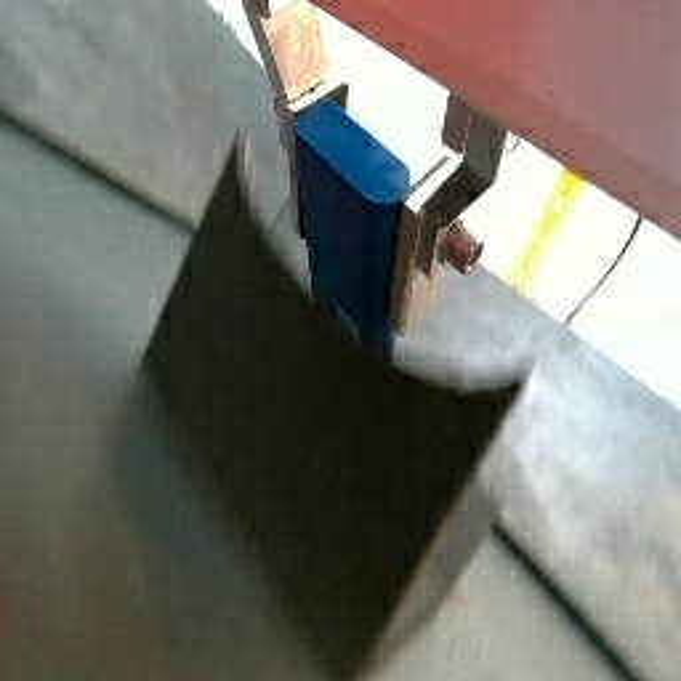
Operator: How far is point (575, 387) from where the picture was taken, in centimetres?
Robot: The camera is 36.3 cm from point (575, 387).
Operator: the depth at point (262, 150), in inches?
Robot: 19.3 in from the camera.
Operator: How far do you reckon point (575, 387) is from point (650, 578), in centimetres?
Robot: Estimated: 12.5 cm.
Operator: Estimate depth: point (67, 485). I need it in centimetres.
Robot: Roughly 9.7 cm.
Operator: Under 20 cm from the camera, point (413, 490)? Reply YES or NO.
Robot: YES
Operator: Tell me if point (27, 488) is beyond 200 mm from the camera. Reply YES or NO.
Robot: NO
